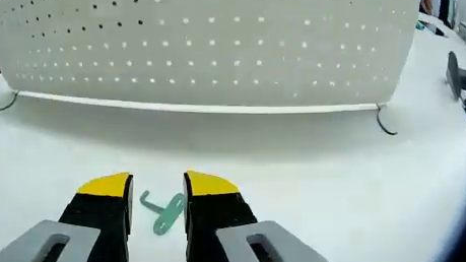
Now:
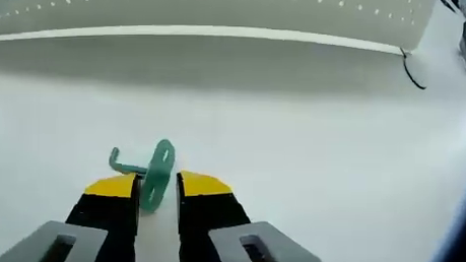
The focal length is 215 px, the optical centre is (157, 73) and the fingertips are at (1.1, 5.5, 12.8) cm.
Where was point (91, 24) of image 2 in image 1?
[111, 96]
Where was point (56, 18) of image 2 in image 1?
[80, 78]
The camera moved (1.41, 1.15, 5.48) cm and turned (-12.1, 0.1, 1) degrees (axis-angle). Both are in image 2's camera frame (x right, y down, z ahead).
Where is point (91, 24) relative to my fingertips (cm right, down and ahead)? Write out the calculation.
Same point in image 1: (111, 96)
Lens distortion: too large to triangulate
Depth by eye ≈ 24.0 cm
Right of the camera ≈ -7.8 cm
Down from the camera ≈ -5.7 cm
From the fingertips = (right, down, depth) - fingertips = (-7.8, -5.7, 24.0) - (1.1, 5.5, 12.8) = (-8.9, -11.2, 11.2) cm
Would closing now pinch that exact spot? no
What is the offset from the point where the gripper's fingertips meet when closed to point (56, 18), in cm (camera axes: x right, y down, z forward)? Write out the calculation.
Same point in image 1: (80, 78)
Lens distortion: too large to triangulate
Depth by eye ≈ 24.5 cm
Right of the camera ≈ -12.9 cm
Down from the camera ≈ -6.9 cm
From the fingertips = (right, down, depth) - fingertips = (-12.9, -6.9, 24.5) - (1.1, 5.5, 12.8) = (-14.0, -12.4, 11.7) cm
Would closing now pinch that exact spot? no
